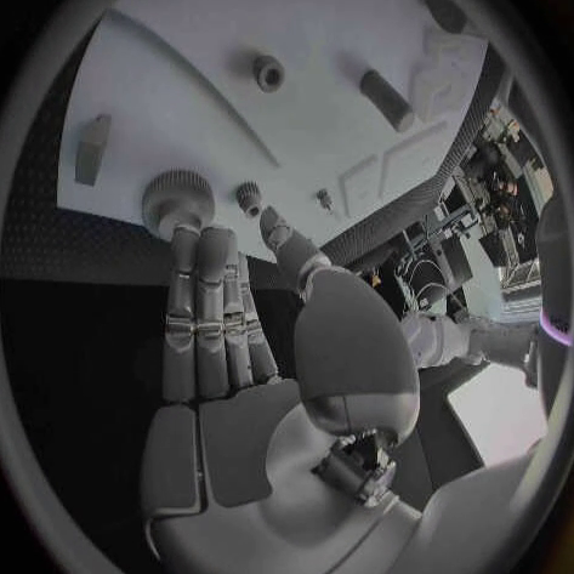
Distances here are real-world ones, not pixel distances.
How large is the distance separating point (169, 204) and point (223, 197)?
0.176 ft

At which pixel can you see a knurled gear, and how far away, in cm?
(178, 200), 9.5 cm

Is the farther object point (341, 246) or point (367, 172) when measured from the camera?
point (341, 246)

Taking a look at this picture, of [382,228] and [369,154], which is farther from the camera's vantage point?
[382,228]

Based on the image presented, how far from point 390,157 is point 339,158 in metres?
0.082

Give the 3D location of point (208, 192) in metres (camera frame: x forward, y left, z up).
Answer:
(0.111, 0.061, 0.059)

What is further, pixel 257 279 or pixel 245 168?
pixel 257 279

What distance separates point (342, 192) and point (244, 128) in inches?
5.94

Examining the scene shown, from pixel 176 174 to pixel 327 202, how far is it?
6.15 inches

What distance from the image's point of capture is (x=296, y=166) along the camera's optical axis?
5.41 inches

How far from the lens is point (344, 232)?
1.157ft

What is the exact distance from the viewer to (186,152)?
0.083m

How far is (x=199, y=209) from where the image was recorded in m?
0.110

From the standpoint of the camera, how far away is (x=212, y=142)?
0.288ft

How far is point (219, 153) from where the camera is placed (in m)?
0.097

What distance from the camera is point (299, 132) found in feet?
0.339

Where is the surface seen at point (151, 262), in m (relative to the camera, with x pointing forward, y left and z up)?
(0.159, 0.167, 0.024)

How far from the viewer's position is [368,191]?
0.212 m
